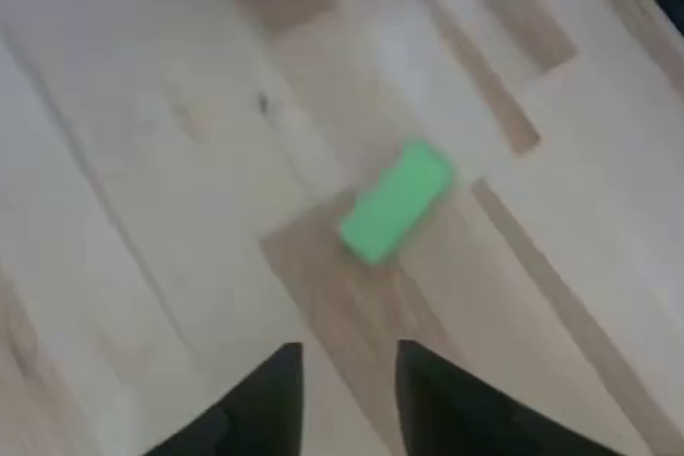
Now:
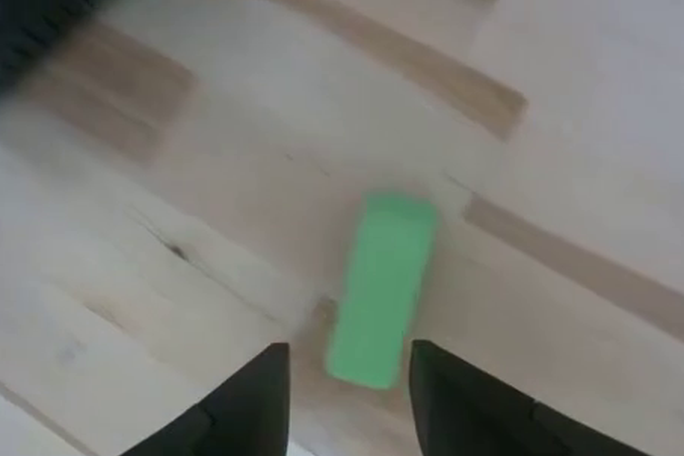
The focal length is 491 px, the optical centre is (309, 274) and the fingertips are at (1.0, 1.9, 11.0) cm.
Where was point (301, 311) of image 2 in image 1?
[329, 190]
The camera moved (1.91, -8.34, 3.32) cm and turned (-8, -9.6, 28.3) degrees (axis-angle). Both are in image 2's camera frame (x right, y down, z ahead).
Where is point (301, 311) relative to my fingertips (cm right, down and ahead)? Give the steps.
Same point in image 1: (329, 190)
Lens distortion: small
Without the rotation = (329, 190) rotated by (8, 9.6, -28.3) degrees = (350, 98)
Parallax in y = 98 - 311 = -213 px
Pixels from centre = 98 - 274 = -176 px
Depth = (focal length × move down - pixels from centre × move ahead) / parallax = (491 × (-8.34) - (-176) × 3.32) / (-213) = (-4094.94 - (-584.32)) / (-213) = -3510.62 / (-213) = 16.5 cm
Right of the camera = (x - centre x) × depth / focal length = (301 - 309) × 16.5 / 491 = -0.3 cm
Down from the camera = (y - centre y) × depth / focal length = (311 - 274) × 16.5 / 491 = 1.2 cm
From the fingertips = (right, down, depth) - fingertips = (-0.3, 1.2, 16.5) - (1.0, 1.9, 11.0) = (-1.3, -0.7, 5.5) cm
Between the fingers? no
